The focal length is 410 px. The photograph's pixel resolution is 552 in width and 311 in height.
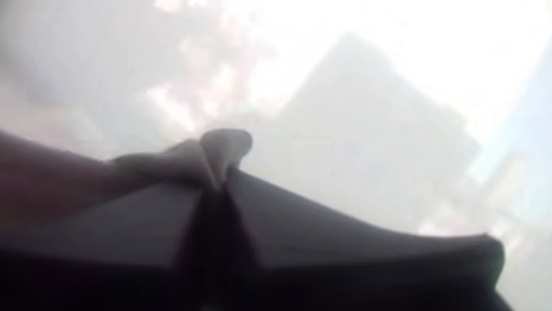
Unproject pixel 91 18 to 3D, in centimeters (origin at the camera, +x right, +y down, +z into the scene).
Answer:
(-33.6, -24.4, 66.0)

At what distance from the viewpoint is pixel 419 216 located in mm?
648

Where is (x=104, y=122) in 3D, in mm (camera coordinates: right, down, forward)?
(-308, -52, 691)

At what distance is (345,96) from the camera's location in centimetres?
63.0

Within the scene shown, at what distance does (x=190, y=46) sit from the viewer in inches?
25.42

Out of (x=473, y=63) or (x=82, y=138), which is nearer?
(x=473, y=63)

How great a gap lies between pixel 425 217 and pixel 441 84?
0.216 meters

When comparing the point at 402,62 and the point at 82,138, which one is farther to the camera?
the point at 82,138

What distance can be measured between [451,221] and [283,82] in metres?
0.370

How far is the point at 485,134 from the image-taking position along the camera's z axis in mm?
611

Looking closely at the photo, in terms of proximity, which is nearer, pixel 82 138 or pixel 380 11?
pixel 380 11

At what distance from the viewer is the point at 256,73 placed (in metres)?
0.639

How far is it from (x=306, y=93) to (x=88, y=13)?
423mm

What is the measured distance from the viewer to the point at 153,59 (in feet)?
2.157

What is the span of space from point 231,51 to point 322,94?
16.2 cm

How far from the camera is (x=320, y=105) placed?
0.636m

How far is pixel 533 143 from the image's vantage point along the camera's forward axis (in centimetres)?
60.2

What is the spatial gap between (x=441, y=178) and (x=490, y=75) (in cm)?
18.4

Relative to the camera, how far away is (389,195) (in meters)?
0.648

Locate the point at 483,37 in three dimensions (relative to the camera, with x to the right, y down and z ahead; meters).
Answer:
(0.345, -0.172, 0.584)

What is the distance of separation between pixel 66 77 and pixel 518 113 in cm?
81.3
